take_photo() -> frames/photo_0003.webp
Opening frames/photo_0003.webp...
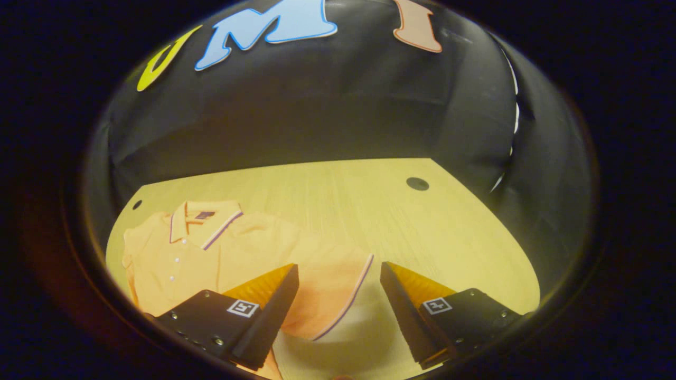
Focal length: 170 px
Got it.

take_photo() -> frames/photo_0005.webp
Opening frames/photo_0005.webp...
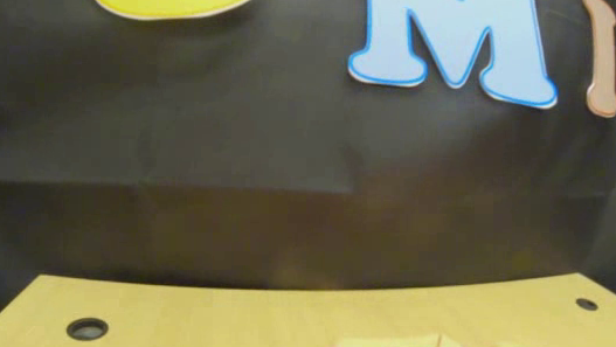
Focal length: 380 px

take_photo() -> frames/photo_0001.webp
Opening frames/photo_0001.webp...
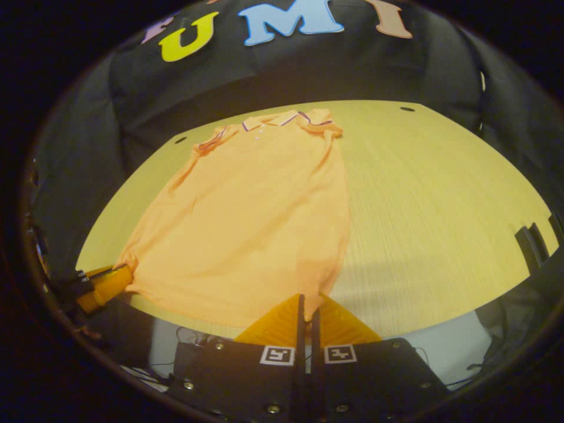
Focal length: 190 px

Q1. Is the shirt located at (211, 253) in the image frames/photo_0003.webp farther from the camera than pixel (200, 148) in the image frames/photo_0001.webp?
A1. No.

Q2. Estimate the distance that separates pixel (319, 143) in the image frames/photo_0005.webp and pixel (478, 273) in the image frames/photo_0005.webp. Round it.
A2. 0.43 m.

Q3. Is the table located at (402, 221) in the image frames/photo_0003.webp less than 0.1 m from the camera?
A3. No.

